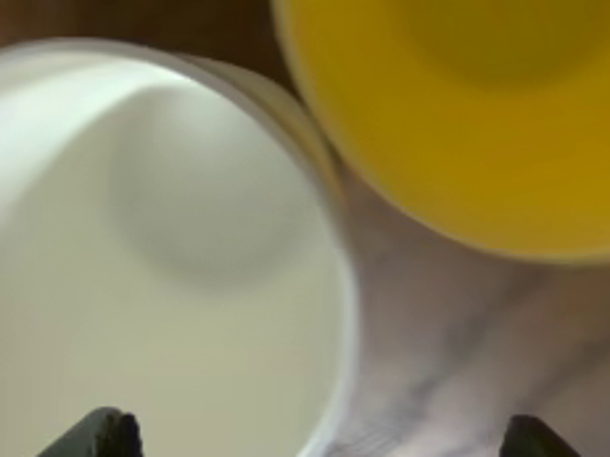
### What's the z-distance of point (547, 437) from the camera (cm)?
8.7

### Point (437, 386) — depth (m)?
0.210

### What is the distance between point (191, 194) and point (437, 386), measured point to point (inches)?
3.0

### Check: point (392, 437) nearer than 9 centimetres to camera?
No.

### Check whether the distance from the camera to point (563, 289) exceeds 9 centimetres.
Yes.

